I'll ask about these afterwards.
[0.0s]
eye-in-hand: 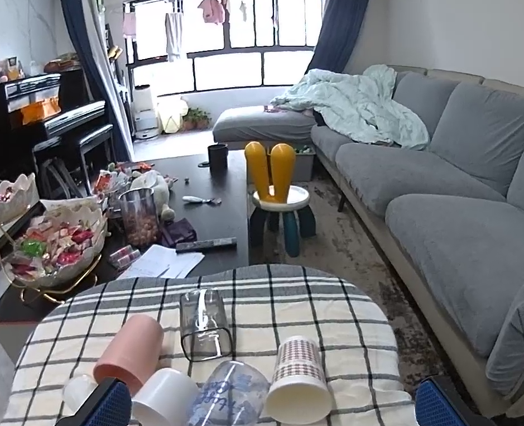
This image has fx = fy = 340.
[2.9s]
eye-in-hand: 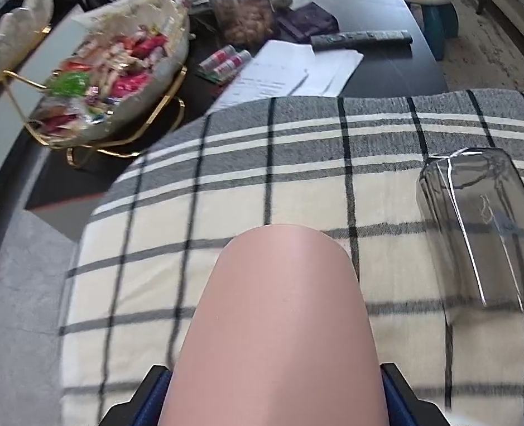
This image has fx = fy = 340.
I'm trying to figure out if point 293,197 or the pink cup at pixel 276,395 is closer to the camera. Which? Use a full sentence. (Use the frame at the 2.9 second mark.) Measured from the camera, the closer of point 293,197 and the pink cup at pixel 276,395 is the pink cup at pixel 276,395.
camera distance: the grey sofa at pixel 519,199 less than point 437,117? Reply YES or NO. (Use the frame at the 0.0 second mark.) YES
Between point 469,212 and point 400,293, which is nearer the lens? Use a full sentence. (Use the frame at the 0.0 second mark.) Between point 400,293 and point 469,212, the one that comes first in depth is point 469,212.
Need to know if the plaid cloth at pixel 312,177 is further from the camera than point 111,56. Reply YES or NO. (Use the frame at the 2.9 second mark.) NO
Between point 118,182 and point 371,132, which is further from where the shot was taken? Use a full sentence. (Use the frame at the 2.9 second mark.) When point 371,132 and point 118,182 are compared by camera distance, the farther is point 118,182.
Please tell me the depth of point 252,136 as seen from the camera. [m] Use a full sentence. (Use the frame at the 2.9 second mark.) In camera coordinates, point 252,136 has a depth of 0.30 m.
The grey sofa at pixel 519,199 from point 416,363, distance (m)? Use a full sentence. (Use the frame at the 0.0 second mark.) The distance of the grey sofa at pixel 519,199 from point 416,363 is about 0.79 m.
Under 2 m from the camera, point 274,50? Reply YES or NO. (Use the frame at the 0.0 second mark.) NO
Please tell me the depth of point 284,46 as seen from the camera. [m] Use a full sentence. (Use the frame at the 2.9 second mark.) The image puts point 284,46 at a depth of 0.51 m.
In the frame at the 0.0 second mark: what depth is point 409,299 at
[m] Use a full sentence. Point 409,299 is at a depth of 1.23 m.
